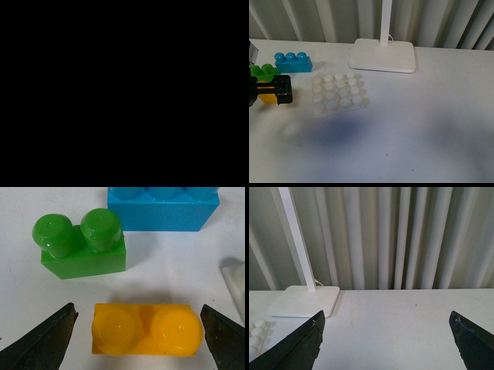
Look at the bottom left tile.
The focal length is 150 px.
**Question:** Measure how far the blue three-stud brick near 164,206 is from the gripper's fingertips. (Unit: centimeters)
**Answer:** 9.2 cm

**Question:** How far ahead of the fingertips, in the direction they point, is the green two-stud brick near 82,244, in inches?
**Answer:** 1.2 in

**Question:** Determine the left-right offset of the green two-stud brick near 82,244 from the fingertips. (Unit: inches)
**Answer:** 1.5 in to the left

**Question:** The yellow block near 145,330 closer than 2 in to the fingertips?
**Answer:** yes

